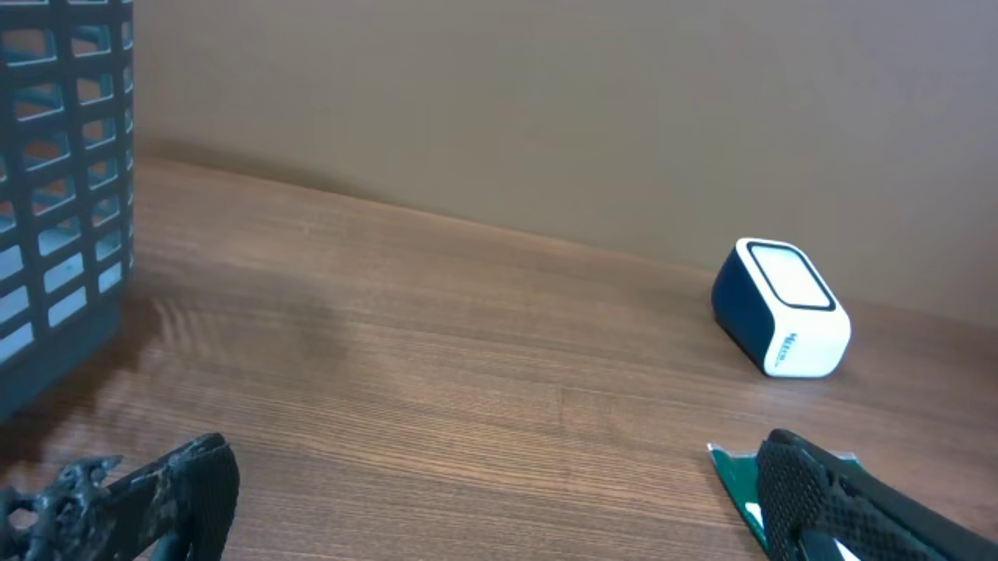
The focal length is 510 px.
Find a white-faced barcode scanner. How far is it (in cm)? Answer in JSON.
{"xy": [782, 317], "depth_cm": 43.9}
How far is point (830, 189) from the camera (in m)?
0.596
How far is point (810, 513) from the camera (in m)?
0.077
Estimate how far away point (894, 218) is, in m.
0.612
